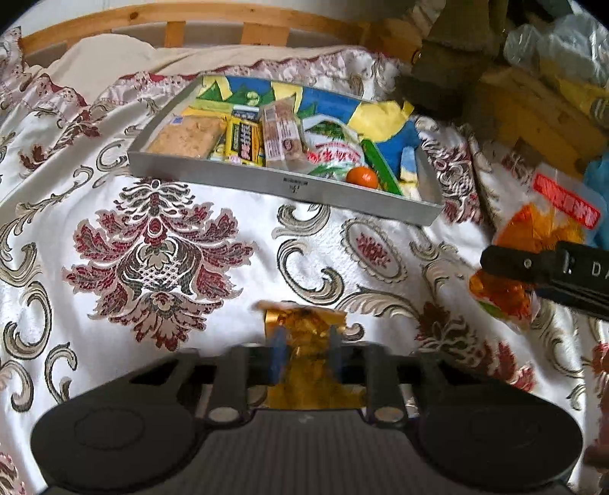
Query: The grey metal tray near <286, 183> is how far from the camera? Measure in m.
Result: Approx. 0.269 m.
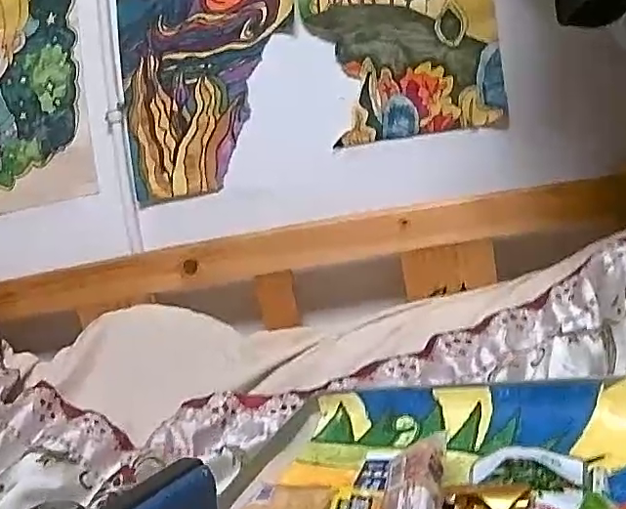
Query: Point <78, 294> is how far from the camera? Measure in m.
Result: Approx. 0.986 m.
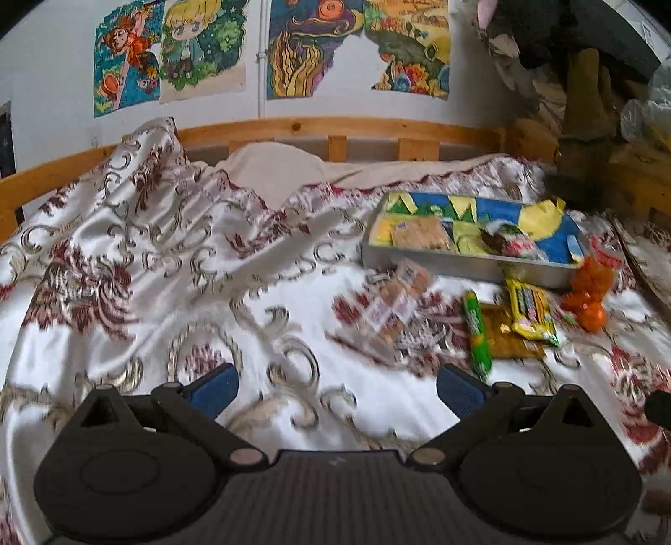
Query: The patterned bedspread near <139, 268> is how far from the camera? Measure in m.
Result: Approx. 0.350 m.
